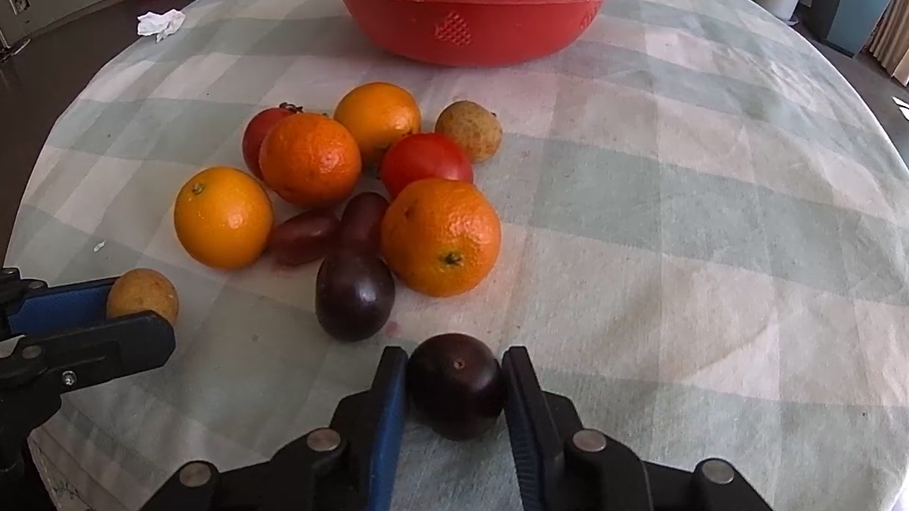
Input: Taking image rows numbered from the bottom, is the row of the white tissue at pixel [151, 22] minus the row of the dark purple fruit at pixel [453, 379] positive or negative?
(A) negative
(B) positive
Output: (B) positive
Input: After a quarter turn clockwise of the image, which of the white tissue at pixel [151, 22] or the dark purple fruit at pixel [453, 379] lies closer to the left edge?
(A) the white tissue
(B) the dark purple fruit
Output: (B) the dark purple fruit
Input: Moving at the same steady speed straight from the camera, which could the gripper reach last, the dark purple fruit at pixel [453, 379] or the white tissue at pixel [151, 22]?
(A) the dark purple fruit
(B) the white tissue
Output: (B) the white tissue
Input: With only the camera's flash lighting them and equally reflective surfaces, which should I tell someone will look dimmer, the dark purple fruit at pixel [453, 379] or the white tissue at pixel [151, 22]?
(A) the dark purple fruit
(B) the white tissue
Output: (B) the white tissue
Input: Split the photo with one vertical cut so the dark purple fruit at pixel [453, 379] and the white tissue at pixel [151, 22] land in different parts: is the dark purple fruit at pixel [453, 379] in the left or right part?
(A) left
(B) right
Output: (B) right
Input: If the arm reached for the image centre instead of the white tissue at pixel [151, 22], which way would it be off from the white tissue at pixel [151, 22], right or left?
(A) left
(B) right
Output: (B) right
